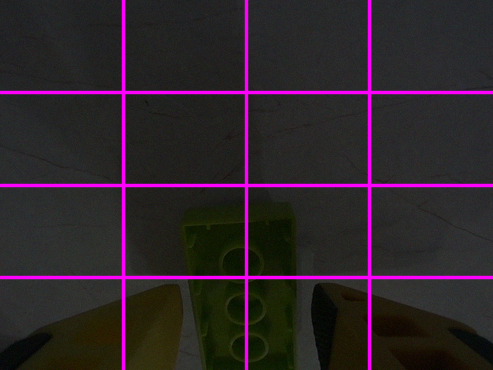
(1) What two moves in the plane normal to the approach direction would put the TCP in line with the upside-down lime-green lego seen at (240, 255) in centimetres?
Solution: 0.2 cm to the left, 1.4 cm up.
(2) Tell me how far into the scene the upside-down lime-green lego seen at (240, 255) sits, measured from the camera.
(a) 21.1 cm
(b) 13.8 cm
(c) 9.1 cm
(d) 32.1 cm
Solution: c
